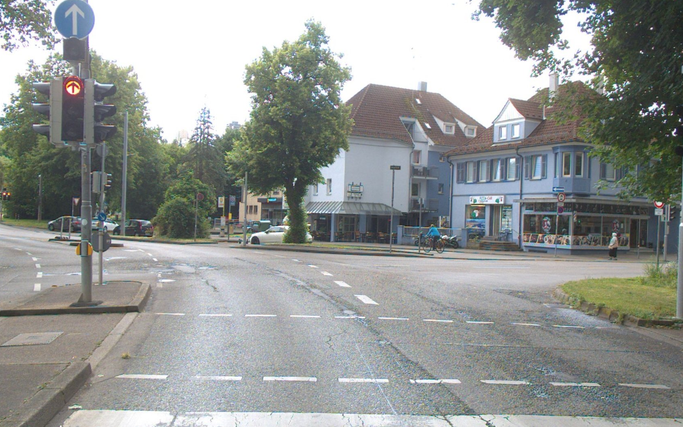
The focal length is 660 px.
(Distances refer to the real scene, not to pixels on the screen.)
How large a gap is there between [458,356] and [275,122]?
98.3 ft

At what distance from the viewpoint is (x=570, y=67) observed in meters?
17.0

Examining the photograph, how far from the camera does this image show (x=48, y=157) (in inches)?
2757

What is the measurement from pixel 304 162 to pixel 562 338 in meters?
30.7

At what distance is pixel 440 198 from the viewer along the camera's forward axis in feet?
202

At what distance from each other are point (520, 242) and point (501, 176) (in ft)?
16.9

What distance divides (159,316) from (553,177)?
35821 mm

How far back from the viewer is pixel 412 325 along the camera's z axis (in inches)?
378

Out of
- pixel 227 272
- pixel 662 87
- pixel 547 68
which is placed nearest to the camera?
pixel 662 87

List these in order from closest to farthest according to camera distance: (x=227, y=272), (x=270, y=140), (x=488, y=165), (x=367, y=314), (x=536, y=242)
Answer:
(x=367, y=314) → (x=227, y=272) → (x=270, y=140) → (x=536, y=242) → (x=488, y=165)

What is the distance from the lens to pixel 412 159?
193 feet

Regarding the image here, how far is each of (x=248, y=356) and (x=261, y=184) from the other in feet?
103

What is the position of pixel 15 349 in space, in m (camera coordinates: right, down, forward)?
(-3.64, 1.45, 7.33)

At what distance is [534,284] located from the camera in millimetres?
18698

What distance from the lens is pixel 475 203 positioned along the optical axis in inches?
2051

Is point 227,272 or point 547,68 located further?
point 227,272

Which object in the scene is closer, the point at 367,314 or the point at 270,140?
the point at 367,314

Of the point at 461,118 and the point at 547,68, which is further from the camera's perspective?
the point at 461,118

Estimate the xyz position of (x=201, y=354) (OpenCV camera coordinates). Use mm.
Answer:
(-1543, 1483, 7219)

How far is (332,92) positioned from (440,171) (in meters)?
28.2

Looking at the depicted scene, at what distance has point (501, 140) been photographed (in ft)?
165

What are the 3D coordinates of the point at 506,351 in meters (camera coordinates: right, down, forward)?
(2.01, 1.60, 8.00)

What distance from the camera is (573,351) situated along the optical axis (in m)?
8.23
